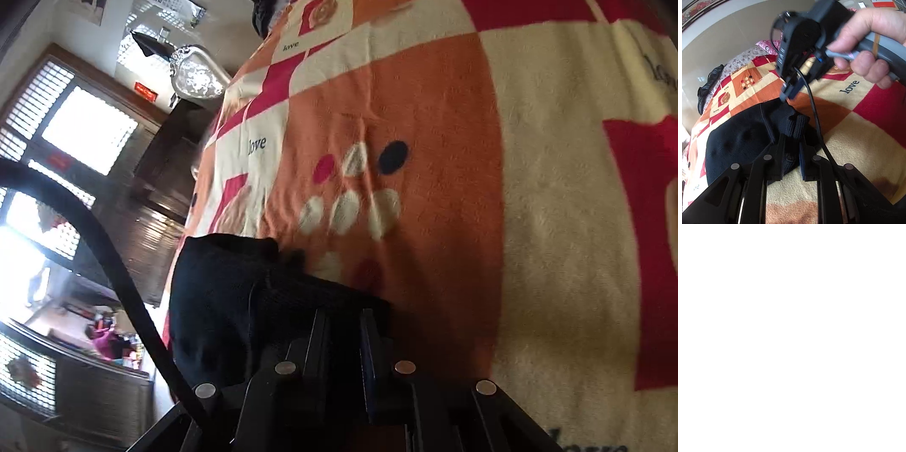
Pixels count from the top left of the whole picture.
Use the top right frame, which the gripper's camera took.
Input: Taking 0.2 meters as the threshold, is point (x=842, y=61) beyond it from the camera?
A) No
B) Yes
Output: A
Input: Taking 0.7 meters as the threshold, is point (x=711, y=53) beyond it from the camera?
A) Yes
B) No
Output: A
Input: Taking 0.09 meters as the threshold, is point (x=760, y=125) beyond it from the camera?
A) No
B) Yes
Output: B
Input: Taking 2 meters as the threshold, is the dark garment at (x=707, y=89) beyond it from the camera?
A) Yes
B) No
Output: B
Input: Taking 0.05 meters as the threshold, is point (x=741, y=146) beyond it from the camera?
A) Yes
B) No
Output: A
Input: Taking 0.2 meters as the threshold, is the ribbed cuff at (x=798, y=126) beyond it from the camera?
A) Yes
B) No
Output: B
